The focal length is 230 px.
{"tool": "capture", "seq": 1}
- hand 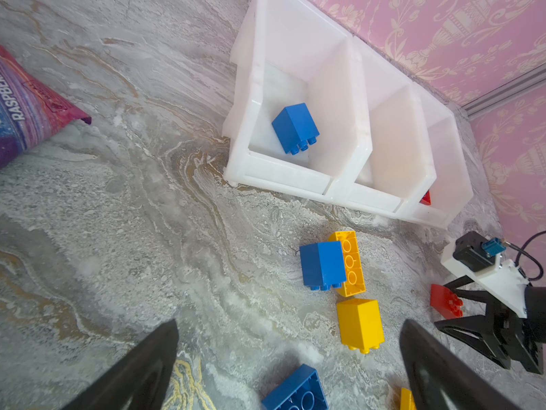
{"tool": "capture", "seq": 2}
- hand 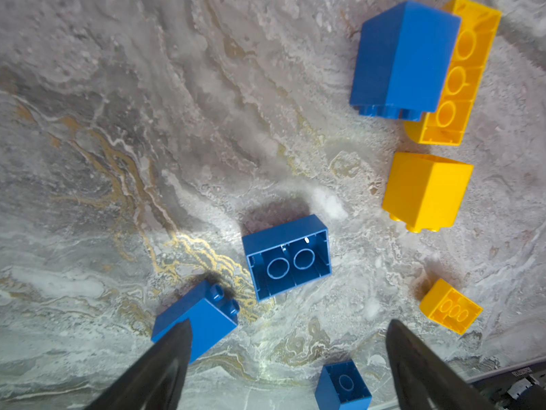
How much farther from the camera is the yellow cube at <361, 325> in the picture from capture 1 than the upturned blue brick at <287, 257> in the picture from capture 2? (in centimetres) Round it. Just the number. 9
